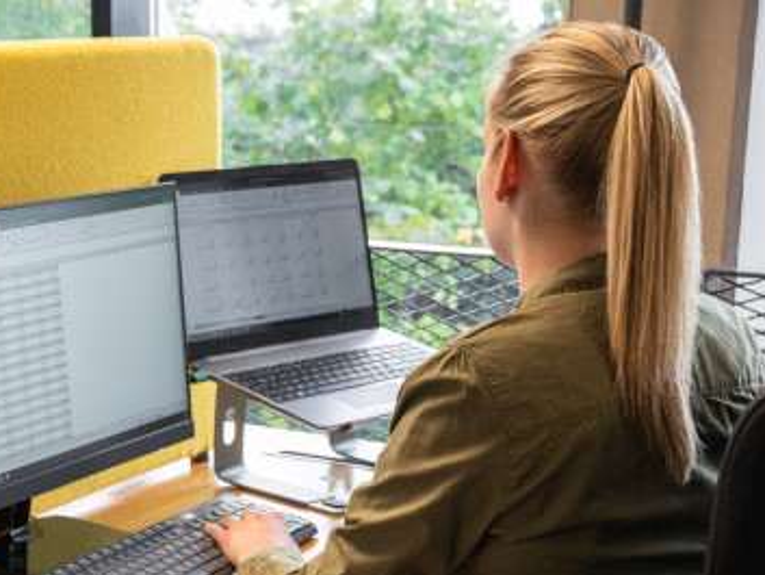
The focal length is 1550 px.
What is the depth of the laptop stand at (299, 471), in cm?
183.4
